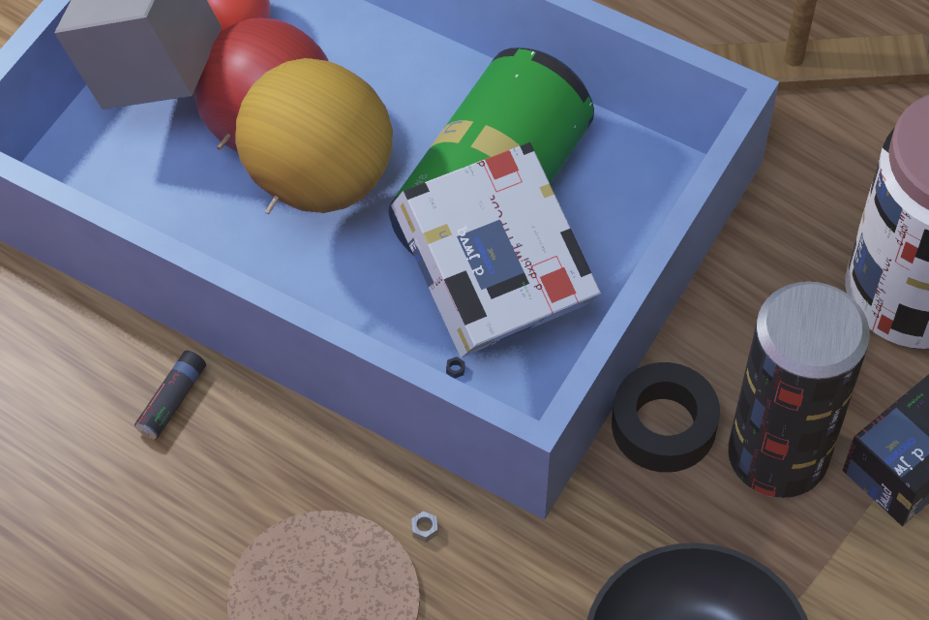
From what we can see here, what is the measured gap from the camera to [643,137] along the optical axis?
3.879 feet

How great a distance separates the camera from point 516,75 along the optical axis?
3.686 ft

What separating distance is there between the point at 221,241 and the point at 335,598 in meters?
0.226

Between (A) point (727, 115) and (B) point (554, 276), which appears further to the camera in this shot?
(A) point (727, 115)

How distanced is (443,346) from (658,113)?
0.619ft

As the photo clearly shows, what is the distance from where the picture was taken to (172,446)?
1.082 meters

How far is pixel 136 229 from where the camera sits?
106.3 centimetres

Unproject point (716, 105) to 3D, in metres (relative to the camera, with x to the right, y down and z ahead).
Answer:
(0.139, -0.113, 1.135)

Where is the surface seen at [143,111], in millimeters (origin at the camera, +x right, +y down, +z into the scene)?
(-186, -115, 1192)

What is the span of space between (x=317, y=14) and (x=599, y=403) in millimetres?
326

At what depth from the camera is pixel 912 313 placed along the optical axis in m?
1.078

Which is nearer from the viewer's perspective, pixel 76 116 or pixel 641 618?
pixel 641 618

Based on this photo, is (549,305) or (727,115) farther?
(727,115)

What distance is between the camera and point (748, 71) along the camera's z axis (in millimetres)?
1116

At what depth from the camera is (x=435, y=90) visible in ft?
3.937

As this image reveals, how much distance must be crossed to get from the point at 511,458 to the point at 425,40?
309mm

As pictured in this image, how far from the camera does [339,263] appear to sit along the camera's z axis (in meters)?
1.138

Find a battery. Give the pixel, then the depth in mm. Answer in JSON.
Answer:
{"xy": [170, 394], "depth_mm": 1083}
